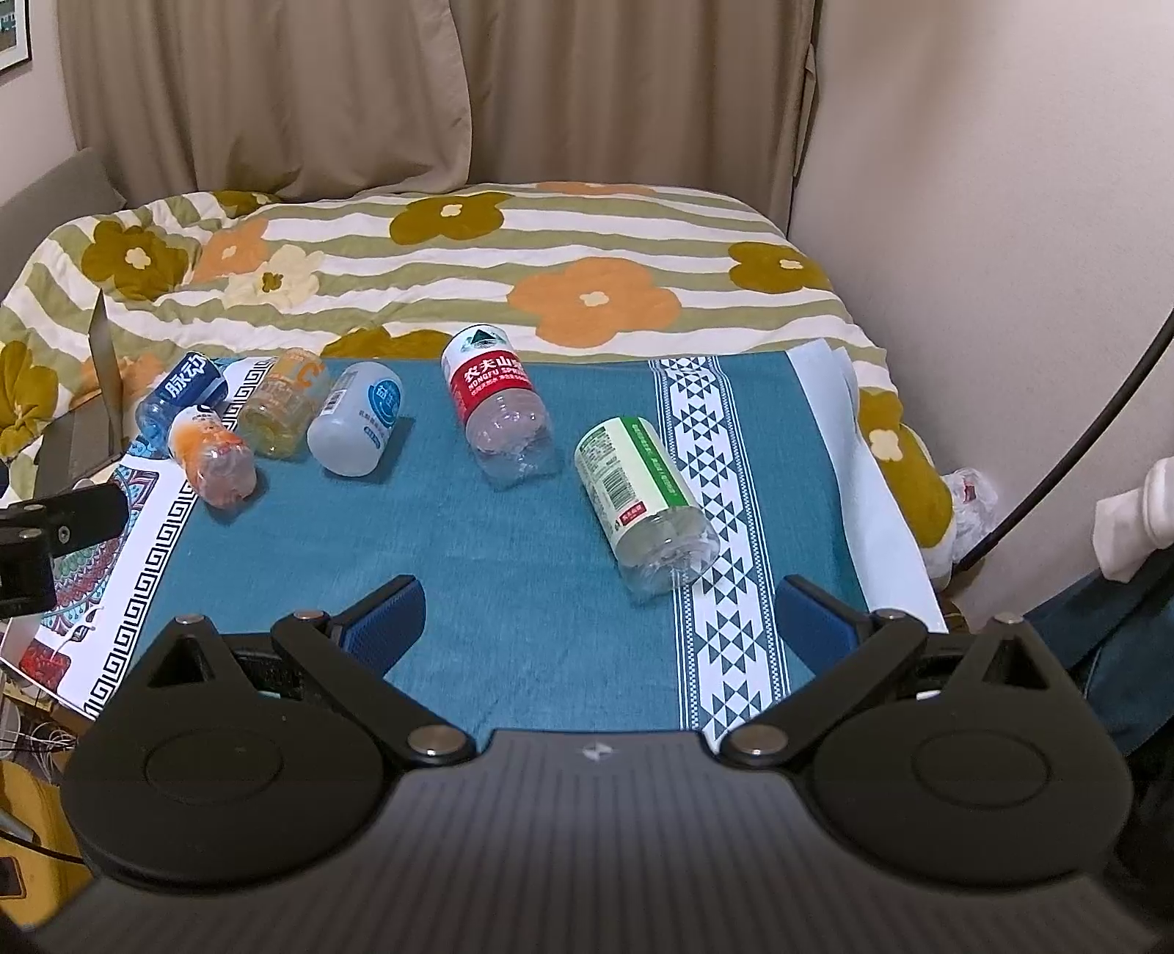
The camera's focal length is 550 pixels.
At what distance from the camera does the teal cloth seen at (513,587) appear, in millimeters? 340 mm, roughly.
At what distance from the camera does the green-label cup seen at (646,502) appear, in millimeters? 316 mm, roughly.
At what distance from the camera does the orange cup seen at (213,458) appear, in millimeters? 332 mm, roughly.
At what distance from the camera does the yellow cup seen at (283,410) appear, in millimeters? 377 mm, roughly.
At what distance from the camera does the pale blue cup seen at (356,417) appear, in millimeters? 364 mm, roughly.
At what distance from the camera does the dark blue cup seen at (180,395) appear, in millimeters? 378 mm, roughly.
